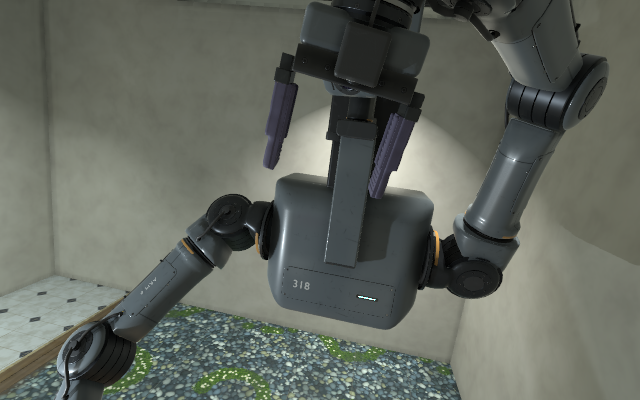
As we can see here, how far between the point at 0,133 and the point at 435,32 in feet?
10.897

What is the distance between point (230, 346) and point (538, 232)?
216.9cm

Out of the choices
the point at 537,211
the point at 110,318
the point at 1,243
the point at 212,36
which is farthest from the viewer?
the point at 1,243

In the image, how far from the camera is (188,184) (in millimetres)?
2667

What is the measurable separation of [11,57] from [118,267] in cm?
186.4

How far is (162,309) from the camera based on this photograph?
0.608 meters

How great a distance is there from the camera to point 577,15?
5.010ft

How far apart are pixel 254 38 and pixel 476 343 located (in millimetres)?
2637

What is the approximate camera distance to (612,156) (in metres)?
1.155

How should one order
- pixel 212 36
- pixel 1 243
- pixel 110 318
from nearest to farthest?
pixel 110 318 → pixel 212 36 → pixel 1 243

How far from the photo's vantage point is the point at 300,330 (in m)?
2.717

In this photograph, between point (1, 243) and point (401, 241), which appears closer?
point (401, 241)

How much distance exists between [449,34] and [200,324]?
2872 millimetres

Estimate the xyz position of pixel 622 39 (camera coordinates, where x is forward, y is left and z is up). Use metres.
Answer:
(1.200, -1.142, 0.606)

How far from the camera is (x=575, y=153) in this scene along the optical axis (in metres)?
1.373

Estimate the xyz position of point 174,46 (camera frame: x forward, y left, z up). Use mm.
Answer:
(2478, 1134, 1196)

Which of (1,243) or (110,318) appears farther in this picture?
(1,243)

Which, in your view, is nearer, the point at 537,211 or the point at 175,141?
the point at 537,211

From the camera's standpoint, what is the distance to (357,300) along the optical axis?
0.632 metres

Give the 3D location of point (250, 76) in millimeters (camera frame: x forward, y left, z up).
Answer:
(2414, 528, 938)

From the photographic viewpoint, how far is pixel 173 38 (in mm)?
2468

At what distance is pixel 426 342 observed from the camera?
2.543 m

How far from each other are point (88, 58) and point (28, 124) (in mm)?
745
